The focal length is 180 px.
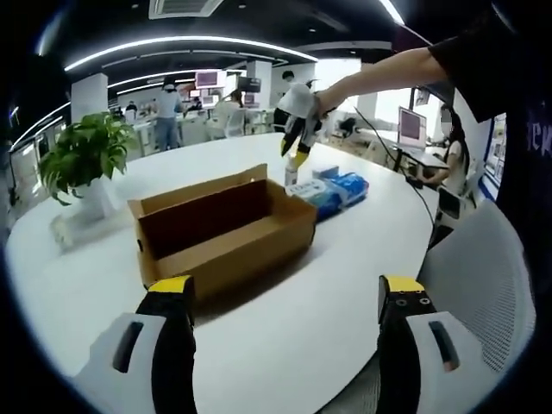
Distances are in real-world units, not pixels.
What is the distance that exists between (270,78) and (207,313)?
7172 millimetres

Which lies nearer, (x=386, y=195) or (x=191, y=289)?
(x=191, y=289)

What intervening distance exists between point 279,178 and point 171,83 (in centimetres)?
260.8

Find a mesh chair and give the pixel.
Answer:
[478,284]

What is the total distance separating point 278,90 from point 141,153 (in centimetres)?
541.9

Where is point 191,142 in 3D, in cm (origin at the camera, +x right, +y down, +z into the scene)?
(-162.6, -99.4, 278.9)

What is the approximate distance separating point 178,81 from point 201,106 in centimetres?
348.4

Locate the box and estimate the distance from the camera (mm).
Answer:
(223,226), 370 mm

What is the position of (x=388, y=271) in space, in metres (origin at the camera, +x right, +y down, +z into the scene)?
(0.206, 0.142, 0.299)

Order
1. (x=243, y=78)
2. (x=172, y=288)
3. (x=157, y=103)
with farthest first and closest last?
(x=243, y=78) → (x=157, y=103) → (x=172, y=288)

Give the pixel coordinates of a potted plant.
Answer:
(86, 155)

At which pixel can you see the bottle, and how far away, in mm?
[291,178], 488 mm

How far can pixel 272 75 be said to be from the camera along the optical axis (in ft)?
19.605

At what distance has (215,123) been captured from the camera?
2.619 m

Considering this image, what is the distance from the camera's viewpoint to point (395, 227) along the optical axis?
1.383ft

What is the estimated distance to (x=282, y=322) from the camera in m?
0.218

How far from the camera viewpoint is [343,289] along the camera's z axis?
269 mm

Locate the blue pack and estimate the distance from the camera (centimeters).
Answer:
[338,191], 47.9 centimeters

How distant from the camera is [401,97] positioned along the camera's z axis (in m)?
3.596

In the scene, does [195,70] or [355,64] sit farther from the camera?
[195,70]

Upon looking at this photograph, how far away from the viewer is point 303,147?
1.388 feet

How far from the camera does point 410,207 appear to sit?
51.6 cm
